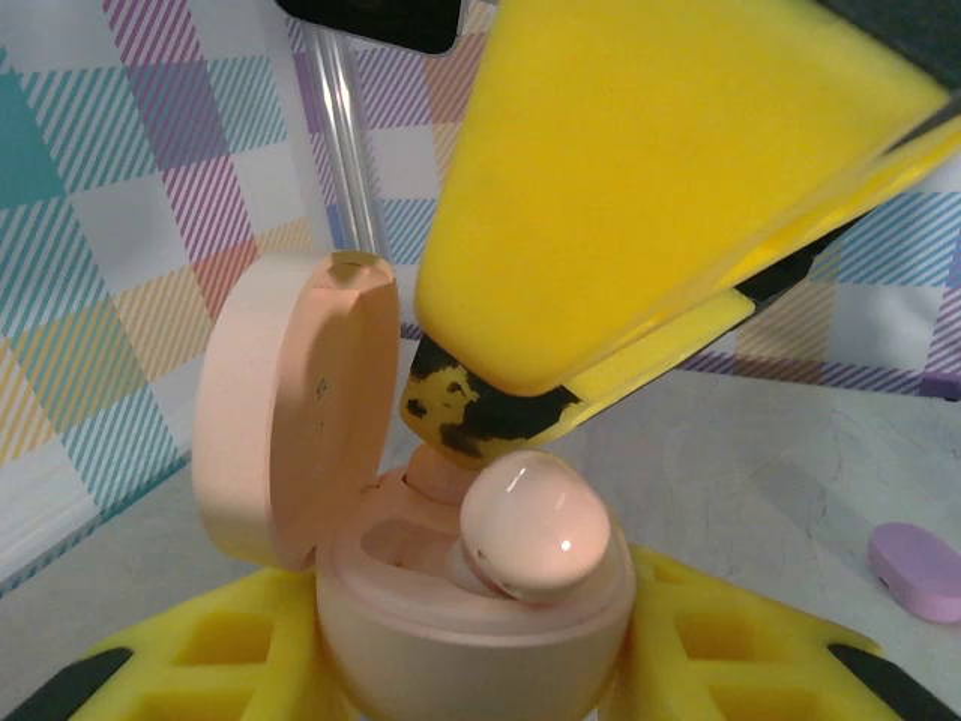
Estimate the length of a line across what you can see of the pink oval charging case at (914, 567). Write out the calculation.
Real size ≈ 5.3 cm
Opposite edges: (914, 526), (914, 613)
Size in pixels = 613 - 526 = 87 px
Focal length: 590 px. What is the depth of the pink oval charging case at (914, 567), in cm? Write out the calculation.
Distance = focal length × real size / size in pixels = 590 × 5.3 / 87 = 35.9 cm
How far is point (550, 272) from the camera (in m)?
0.047
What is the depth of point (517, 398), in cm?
8.3
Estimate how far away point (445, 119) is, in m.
0.688
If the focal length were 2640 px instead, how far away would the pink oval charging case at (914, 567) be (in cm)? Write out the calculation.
Distance = focal length × real size / size in pixels = 2640 × 5.3 / 87 = 160.8 cm
